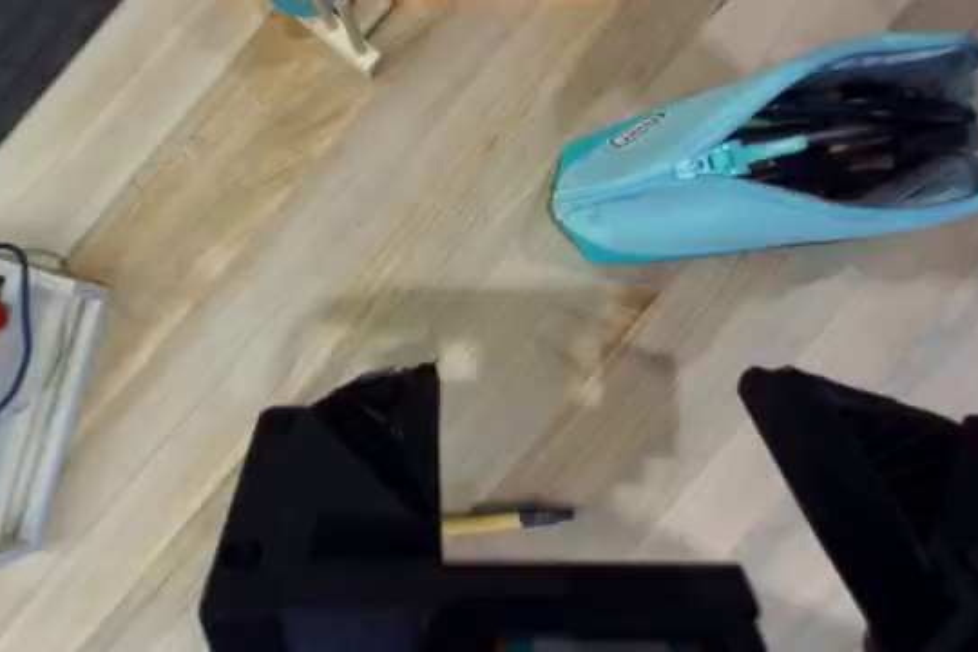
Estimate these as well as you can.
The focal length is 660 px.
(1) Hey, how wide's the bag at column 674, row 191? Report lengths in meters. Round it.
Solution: 0.09 meters
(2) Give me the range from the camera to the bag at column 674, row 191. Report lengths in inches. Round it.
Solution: 13 inches
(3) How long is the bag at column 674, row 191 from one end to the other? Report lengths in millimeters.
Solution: 232 millimeters
